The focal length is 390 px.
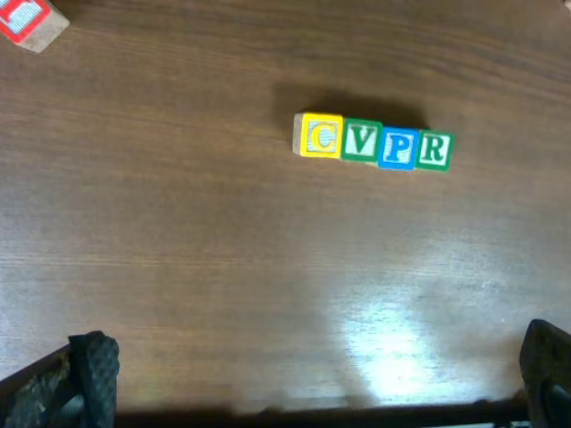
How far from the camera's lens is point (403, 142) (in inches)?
11.25

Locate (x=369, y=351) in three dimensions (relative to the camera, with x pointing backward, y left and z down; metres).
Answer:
(-0.361, -0.080, 0.130)

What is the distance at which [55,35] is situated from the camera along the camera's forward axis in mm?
255

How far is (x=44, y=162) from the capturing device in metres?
0.276

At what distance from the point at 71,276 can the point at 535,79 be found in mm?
415

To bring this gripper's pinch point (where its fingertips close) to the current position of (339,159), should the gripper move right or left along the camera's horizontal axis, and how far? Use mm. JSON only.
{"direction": "right", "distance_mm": 40}

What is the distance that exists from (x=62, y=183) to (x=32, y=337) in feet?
0.402

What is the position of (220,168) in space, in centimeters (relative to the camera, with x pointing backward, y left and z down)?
(-29.7, 4.9, -3.5)

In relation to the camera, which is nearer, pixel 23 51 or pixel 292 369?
pixel 23 51

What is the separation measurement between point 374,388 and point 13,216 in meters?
0.338

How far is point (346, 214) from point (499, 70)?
7.04 inches

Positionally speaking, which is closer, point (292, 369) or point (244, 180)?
point (244, 180)

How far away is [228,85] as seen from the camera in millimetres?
284

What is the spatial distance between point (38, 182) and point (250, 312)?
0.185 metres

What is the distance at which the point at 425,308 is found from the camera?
361 millimetres

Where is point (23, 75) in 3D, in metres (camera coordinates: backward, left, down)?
(-0.261, 0.171, -0.091)

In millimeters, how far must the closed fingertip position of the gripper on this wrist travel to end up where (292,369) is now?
277

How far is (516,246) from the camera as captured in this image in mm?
363

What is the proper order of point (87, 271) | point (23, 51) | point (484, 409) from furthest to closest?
point (484, 409) > point (87, 271) > point (23, 51)

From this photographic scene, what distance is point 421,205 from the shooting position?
1.095 ft

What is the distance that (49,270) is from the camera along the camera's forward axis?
29.4cm

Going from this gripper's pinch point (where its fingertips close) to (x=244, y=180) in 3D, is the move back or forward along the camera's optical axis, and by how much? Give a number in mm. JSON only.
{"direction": "forward", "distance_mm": 207}

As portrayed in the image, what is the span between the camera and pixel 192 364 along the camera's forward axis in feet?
1.090

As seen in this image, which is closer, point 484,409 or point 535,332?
point 535,332

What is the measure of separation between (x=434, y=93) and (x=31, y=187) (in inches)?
12.32

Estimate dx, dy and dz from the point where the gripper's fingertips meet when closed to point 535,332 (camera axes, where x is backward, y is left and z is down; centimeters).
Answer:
(1.1, -5.2, -0.7)

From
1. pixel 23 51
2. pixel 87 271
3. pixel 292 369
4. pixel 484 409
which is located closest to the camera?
pixel 23 51
